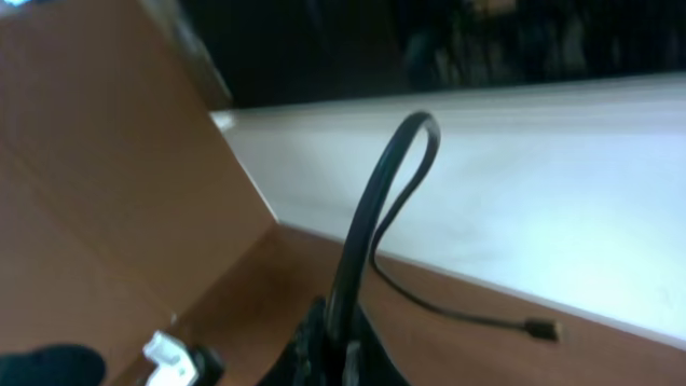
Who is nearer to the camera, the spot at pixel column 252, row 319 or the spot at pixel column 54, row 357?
It looks like the spot at pixel column 54, row 357 is nearer.

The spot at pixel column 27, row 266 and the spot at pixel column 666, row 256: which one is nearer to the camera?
The spot at pixel column 666, row 256, it seems.

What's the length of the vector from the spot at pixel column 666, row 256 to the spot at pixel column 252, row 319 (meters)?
I get 0.802 metres.

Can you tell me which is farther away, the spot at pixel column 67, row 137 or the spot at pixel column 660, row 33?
the spot at pixel column 67, row 137

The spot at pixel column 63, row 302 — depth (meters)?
It's 0.767 metres away.

